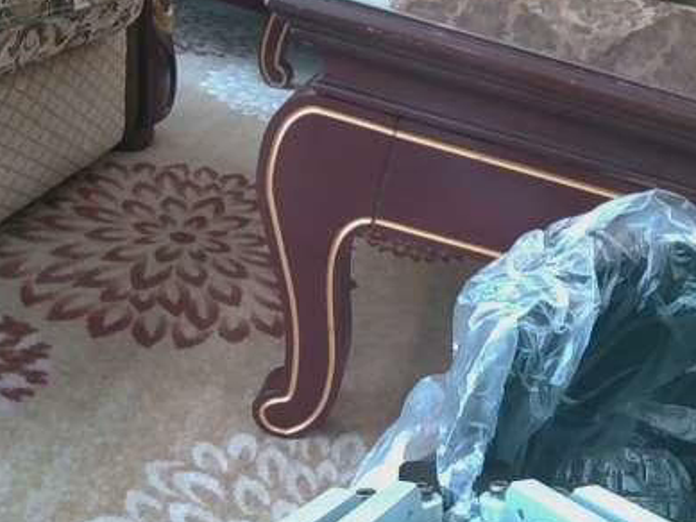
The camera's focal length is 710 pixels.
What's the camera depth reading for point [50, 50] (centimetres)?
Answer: 94.2cm.
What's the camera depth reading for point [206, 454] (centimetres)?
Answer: 80.2cm.
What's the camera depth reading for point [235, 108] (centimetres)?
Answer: 174.2cm.
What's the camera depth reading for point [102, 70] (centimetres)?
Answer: 120.2cm.
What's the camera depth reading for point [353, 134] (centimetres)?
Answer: 65.4cm.
